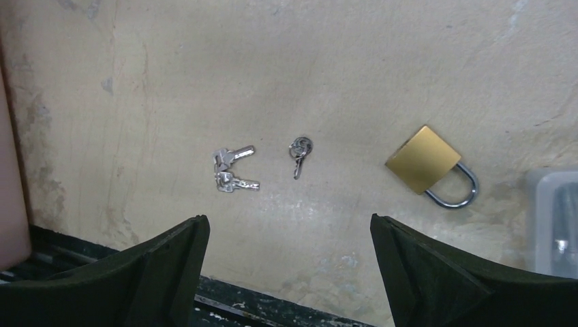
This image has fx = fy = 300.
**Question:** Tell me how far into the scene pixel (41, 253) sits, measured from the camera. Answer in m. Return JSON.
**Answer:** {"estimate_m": 0.383}

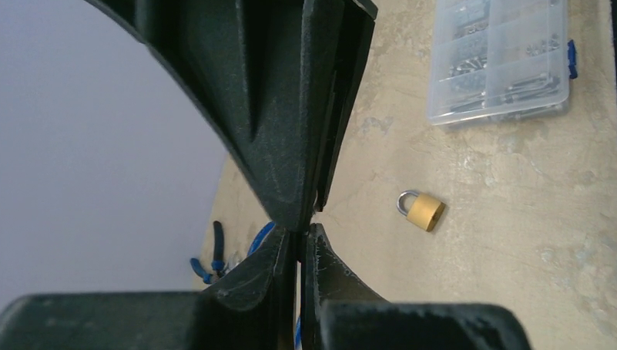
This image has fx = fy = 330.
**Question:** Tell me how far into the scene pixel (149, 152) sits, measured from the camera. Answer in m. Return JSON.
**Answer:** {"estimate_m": 0.690}

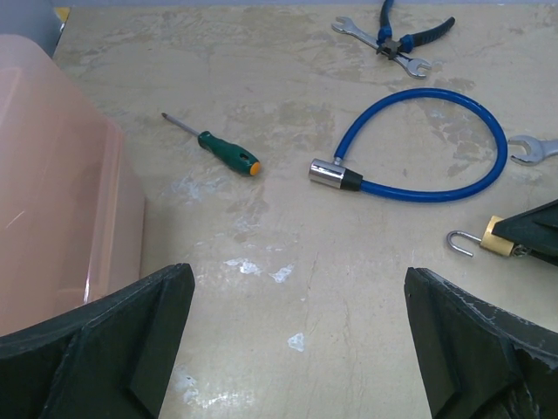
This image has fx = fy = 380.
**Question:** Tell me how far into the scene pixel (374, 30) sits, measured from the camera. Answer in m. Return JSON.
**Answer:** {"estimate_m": 0.567}

